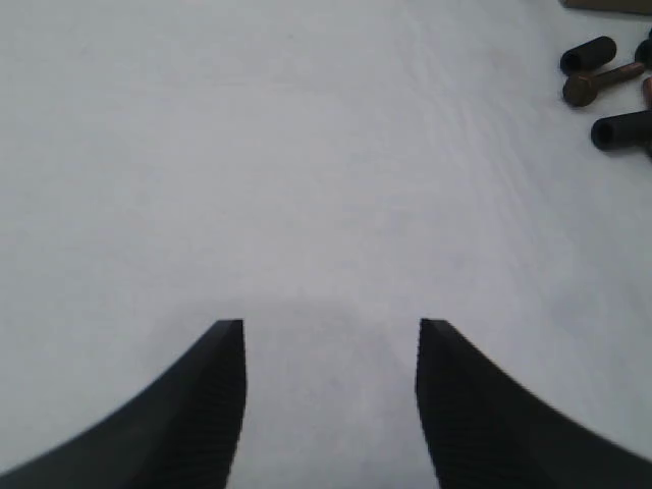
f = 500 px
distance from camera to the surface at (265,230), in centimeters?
22.4 centimeters
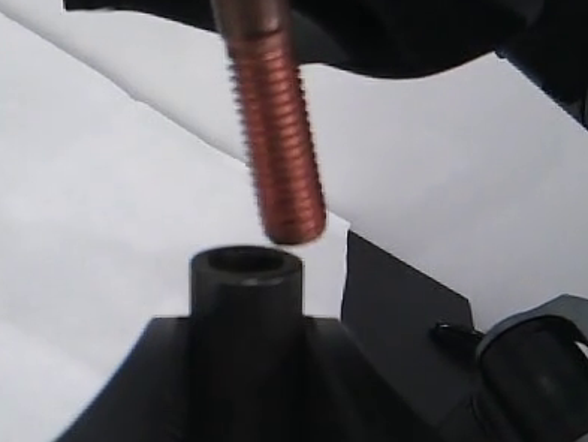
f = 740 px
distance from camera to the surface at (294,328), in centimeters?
10.8 centimeters
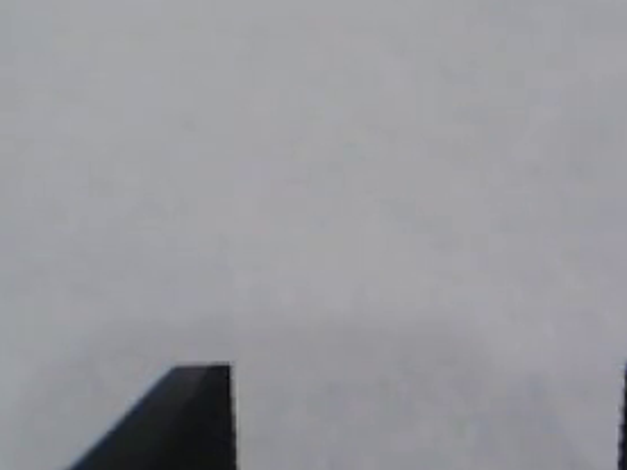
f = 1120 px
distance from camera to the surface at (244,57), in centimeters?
23.9 centimeters
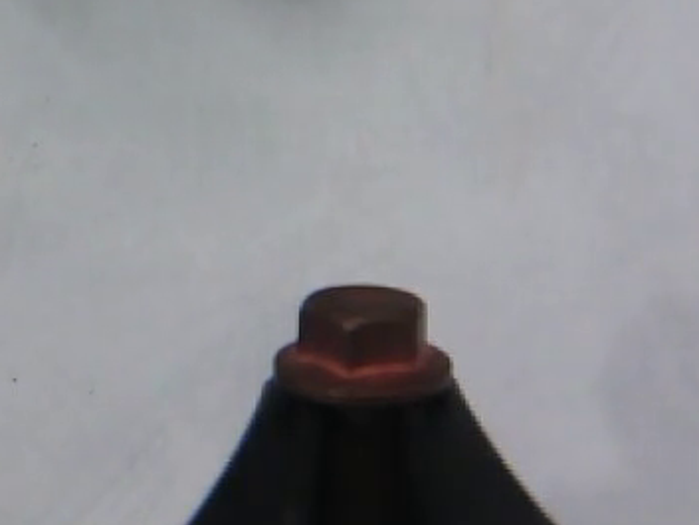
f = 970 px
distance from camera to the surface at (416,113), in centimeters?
26.7 centimeters
